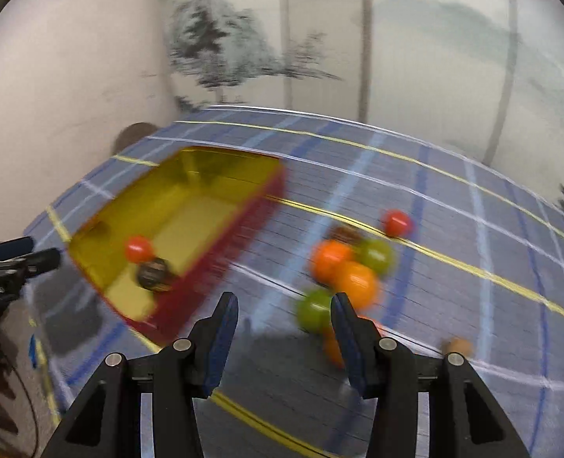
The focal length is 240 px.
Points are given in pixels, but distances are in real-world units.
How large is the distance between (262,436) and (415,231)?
0.25 m

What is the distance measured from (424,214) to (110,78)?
6.121 feet

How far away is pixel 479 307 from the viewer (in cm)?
17.0

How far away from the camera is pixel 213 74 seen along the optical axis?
122.6cm

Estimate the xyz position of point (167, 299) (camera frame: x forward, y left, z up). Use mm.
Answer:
(156, 84, -51)

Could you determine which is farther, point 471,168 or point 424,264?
point 471,168

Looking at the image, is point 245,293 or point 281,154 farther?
point 281,154

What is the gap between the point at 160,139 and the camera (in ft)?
1.69

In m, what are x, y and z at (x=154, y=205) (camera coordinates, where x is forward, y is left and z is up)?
(0.308, 0.181, 0.035)

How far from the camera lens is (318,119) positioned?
1.730 feet

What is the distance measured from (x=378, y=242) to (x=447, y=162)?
330 mm

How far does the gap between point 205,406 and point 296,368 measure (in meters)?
0.07

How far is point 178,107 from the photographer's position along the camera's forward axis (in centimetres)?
158.1

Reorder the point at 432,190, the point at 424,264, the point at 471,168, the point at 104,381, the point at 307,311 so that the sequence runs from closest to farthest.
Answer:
the point at 104,381
the point at 307,311
the point at 424,264
the point at 432,190
the point at 471,168

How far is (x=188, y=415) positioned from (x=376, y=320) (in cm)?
17.1

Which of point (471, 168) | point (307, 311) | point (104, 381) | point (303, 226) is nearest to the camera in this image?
point (104, 381)

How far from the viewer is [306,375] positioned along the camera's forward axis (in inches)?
5.94

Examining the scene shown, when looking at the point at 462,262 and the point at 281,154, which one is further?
the point at 281,154

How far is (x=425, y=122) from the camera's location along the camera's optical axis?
66.6cm

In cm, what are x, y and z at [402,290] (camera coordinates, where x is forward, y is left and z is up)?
(19.6, -11.0, -5.6)

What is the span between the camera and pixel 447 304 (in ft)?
0.59

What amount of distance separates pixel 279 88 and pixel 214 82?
18.94 inches

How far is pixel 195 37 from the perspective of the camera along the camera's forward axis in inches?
42.01
